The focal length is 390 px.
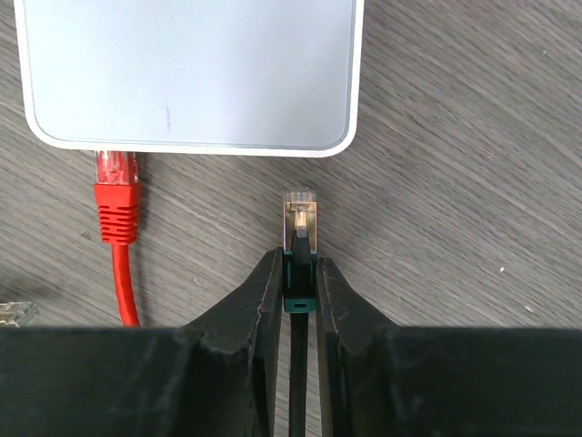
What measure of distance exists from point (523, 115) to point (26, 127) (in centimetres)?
18.6

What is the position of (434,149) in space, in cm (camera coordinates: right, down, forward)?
(5.5, -2.6, 14.8)

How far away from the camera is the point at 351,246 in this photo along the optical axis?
156mm

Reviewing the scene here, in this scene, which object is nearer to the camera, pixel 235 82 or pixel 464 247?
pixel 235 82

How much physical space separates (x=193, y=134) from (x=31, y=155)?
71 mm

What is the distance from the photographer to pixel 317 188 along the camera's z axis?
0.151m

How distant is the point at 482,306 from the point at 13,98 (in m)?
0.198

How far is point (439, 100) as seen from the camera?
0.144 m

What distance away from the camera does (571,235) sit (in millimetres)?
154

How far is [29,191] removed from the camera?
6.02 inches

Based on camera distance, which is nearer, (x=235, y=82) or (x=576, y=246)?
(x=235, y=82)

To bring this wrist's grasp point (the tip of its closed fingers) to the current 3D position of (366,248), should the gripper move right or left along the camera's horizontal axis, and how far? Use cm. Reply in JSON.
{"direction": "right", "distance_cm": 2.7}

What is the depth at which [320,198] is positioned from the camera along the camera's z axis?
0.152 metres

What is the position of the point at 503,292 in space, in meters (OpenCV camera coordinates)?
(0.088, 0.031, 0.159)

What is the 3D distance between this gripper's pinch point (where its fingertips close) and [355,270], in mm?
24

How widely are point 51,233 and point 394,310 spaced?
0.140 metres

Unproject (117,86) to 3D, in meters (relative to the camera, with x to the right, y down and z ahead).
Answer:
(-0.053, -0.041, 0.123)

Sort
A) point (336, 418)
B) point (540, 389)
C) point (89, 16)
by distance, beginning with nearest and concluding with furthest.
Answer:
point (540, 389), point (336, 418), point (89, 16)

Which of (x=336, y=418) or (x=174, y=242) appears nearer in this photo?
(x=336, y=418)

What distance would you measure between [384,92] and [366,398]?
4.81 inches

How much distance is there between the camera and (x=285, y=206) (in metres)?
0.138

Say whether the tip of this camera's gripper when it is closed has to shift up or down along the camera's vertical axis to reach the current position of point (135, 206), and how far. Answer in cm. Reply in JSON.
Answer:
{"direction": "up", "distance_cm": 2.2}

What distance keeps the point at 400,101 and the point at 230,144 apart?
0.216 feet

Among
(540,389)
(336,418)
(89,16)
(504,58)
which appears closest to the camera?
(540,389)

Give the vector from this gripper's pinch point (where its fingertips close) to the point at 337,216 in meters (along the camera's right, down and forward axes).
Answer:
(0.015, -0.018, 0.004)

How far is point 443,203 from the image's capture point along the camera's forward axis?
0.152 meters

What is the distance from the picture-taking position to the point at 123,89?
4.84 inches
